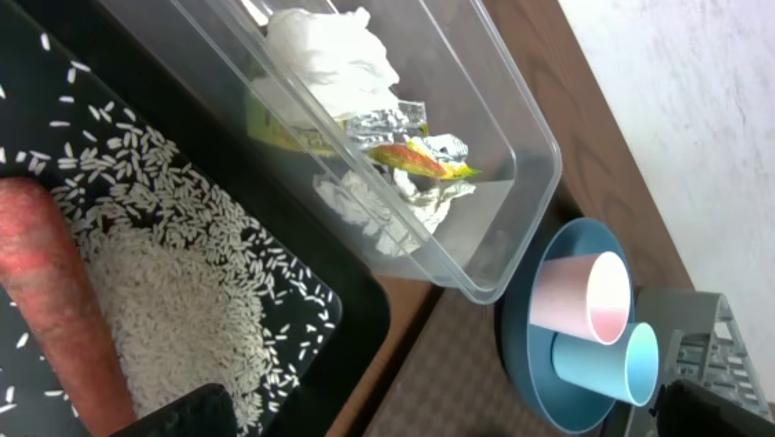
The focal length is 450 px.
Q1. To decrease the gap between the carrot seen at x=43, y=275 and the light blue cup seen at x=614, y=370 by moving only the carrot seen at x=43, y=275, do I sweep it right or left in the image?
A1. Right.

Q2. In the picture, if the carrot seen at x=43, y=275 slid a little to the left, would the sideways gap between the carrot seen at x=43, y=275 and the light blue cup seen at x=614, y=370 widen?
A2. Yes.

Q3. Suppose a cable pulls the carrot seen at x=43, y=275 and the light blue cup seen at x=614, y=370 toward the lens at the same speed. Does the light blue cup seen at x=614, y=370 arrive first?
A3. No.

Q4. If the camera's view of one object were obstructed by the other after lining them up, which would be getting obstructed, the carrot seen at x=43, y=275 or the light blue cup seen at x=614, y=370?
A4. The light blue cup.

